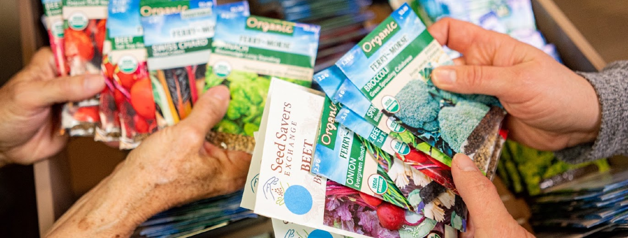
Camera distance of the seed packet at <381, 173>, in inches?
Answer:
approximately 10.7 inches
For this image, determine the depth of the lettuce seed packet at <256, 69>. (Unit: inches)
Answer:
approximately 12.9 inches
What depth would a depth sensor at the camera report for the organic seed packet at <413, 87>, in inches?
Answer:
approximately 11.2 inches
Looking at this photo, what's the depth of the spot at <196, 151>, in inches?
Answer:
approximately 11.6 inches
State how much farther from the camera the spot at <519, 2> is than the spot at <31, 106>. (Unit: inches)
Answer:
approximately 3.2 inches
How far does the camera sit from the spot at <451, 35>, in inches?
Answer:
approximately 13.2 inches
